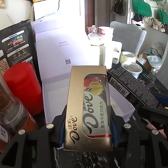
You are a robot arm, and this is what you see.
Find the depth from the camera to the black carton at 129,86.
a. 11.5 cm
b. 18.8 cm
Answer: a.
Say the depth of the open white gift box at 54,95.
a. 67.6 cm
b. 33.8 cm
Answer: b.
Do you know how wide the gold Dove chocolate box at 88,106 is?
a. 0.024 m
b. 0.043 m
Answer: b.
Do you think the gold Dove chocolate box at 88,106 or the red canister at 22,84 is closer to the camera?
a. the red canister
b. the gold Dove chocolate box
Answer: b.
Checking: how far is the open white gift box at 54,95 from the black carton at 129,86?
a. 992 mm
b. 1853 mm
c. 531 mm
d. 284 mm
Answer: d.
